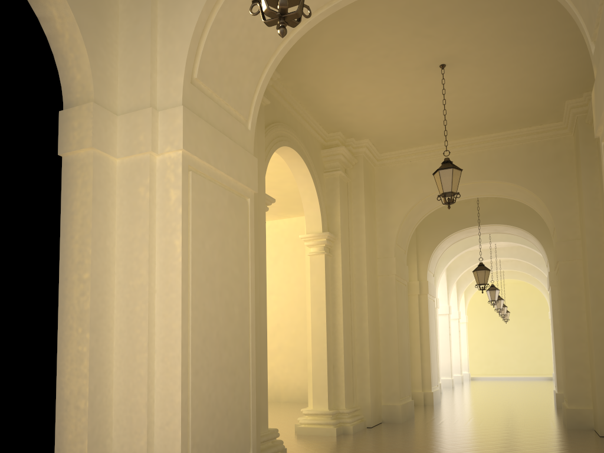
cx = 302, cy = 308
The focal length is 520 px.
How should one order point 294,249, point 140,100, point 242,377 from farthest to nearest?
point 294,249 > point 242,377 > point 140,100

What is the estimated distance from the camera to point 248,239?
5.97 metres

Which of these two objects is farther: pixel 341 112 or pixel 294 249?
pixel 294 249

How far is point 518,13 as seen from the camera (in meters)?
7.61

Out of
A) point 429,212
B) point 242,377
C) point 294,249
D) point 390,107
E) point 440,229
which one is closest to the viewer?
point 242,377

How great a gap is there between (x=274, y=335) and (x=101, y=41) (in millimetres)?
14370

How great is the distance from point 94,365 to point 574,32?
8555 mm

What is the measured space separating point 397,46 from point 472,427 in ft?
25.6

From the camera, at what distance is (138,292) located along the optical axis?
4.83 metres

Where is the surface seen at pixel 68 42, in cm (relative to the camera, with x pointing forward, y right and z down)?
(482, -218, -248)

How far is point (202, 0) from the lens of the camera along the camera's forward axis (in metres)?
4.92

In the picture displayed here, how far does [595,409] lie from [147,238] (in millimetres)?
9446

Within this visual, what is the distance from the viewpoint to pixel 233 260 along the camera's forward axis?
564cm

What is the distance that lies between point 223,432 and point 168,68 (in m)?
3.65

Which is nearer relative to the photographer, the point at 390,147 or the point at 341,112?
the point at 341,112

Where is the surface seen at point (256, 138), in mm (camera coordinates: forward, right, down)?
(7341, -650, -2424)

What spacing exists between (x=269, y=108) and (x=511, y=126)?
567 centimetres

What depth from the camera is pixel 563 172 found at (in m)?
11.3

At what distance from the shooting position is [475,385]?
2638 centimetres

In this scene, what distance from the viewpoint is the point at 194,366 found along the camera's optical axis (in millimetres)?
4878

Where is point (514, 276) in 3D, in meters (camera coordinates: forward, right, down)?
(31.34, 12.87, -1.98)

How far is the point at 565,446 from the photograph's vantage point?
888 cm
